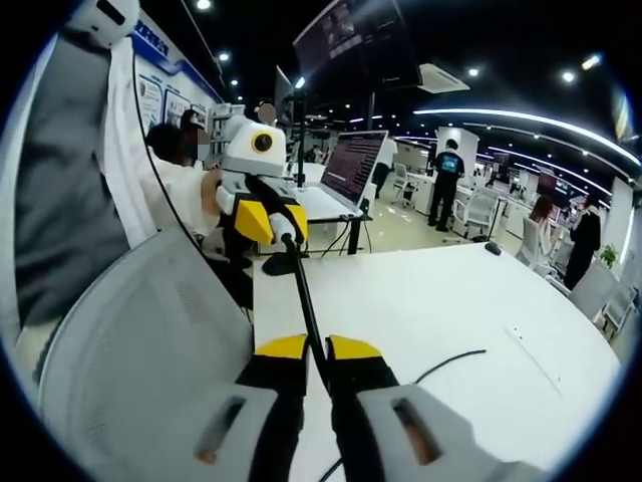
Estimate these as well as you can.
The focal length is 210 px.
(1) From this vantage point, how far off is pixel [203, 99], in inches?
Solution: 98.1 inches.
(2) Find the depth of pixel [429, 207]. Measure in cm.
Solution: 357.5 centimetres.
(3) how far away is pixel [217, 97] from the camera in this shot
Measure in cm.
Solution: 308.6 centimetres.
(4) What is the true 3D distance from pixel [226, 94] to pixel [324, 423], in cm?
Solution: 491.2 centimetres.
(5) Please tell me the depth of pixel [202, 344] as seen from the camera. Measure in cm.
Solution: 22.9 centimetres.
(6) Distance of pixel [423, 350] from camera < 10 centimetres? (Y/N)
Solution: N.
